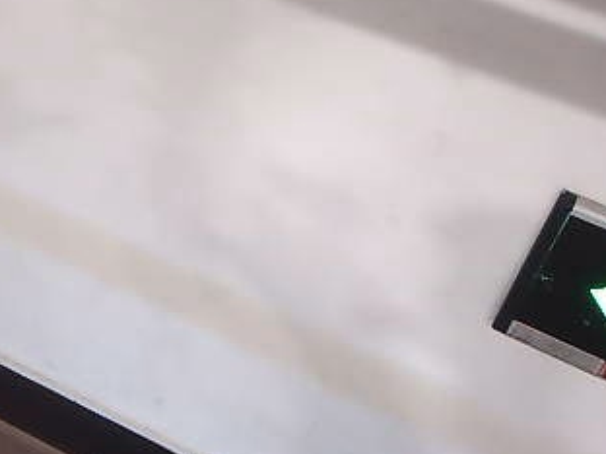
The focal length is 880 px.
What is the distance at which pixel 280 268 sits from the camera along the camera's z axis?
957 mm

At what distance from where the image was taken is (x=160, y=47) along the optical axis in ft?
2.826

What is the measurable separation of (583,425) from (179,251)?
0.465 metres

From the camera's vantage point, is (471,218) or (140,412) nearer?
(471,218)

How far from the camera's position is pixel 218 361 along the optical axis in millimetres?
1075

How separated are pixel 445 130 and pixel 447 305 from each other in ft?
0.644

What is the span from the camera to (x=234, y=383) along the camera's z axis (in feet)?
3.565

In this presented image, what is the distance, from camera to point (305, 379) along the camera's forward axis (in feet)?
3.398

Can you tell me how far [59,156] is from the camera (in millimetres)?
986

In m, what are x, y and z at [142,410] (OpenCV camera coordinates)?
(-0.214, 0.245, 1.187)

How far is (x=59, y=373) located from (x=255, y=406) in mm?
299

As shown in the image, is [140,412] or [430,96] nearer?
[430,96]

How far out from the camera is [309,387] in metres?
1.039

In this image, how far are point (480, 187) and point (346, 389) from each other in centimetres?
32.1

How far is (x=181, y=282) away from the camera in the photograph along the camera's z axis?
1.025 m

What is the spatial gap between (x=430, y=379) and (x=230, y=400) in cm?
27.2

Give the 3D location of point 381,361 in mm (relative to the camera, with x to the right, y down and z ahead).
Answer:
(86, 147, 978)

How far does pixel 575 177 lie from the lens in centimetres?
78.0

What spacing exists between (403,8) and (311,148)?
17.2 cm

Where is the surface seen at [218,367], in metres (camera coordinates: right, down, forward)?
(-0.103, 0.171, 1.081)
